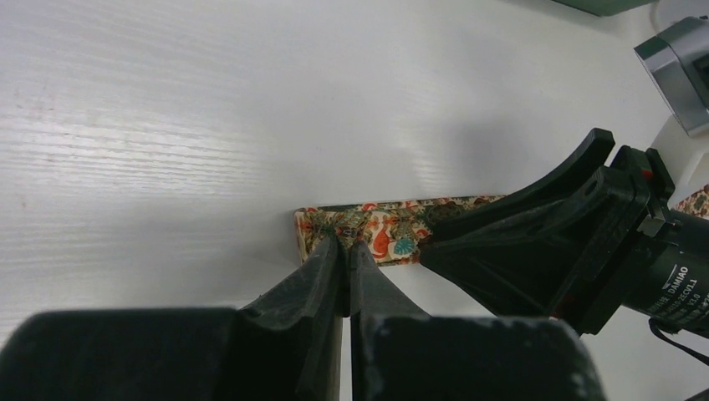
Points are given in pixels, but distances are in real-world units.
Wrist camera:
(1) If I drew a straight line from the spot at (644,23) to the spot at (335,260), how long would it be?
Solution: About 513 millimetres
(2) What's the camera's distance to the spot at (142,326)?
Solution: About 33 millimetres
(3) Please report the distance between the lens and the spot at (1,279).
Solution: About 151 millimetres
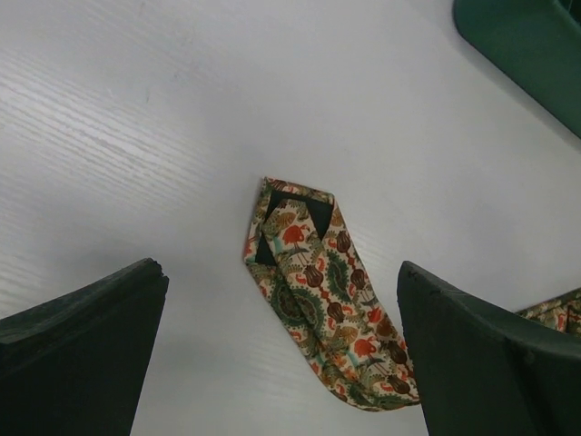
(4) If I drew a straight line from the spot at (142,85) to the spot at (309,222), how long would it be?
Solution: About 131 millimetres
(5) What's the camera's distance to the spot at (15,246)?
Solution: About 197 millimetres
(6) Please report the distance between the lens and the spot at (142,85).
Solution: About 222 millimetres
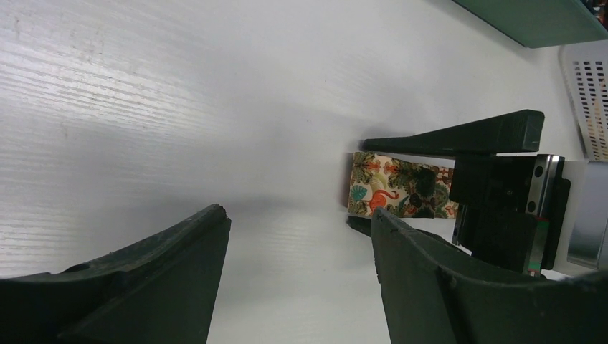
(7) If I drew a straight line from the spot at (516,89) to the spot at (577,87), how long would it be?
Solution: About 176 millimetres
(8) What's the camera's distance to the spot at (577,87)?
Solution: About 486 millimetres
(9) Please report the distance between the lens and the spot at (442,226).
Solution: About 339 millimetres
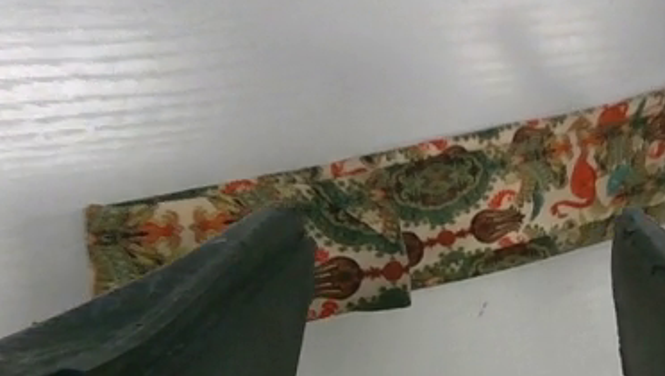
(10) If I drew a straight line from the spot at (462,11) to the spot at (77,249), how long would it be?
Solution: About 138 millimetres
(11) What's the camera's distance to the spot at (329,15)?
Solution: About 243 millimetres
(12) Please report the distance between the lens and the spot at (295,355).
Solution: About 145 millimetres
